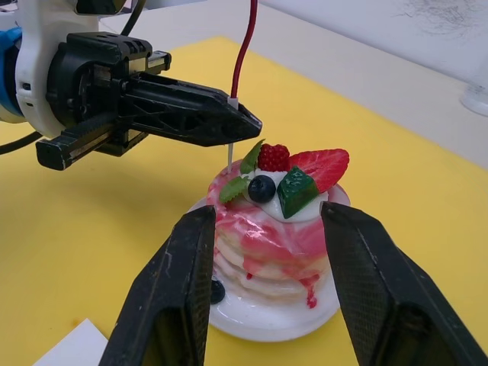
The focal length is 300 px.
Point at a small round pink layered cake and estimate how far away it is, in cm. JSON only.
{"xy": [270, 252], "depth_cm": 15.1}
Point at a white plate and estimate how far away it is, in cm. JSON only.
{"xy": [245, 318], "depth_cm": 17.3}
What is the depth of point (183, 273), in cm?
6.4
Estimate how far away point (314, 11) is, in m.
0.670
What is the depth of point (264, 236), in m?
0.150
